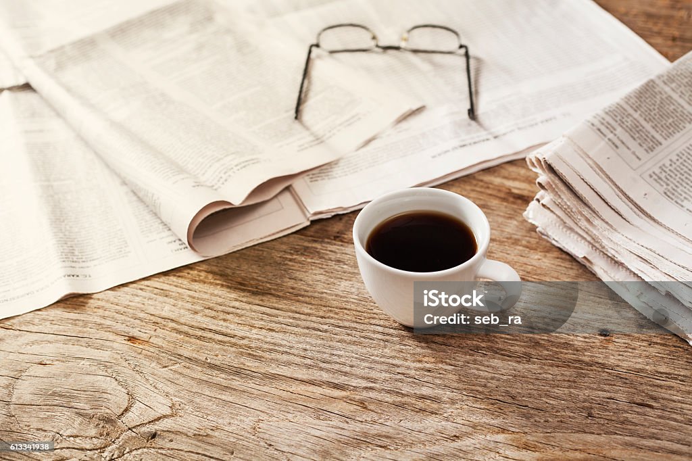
Question: The white coffee cup: how wide? Use centimetres.
Answer: 8.1 cm

Question: Tell me how far into the scene the eyeglass frame sits, measured from the camera. Use centimetres.
Answer: 80.3 cm

Question: I need the actual distance from the white coffee cup near (401, 280) to the eyeglasses near (407, 43), not the on-screen one. Use centimetres.
Answer: 38.3 cm

Question: Which is nearer in depth, the eyeglasses or the white coffee cup?
Answer: the white coffee cup

Question: How much length does the cup rim have? Use centimetres.
Answer: 7.7 cm

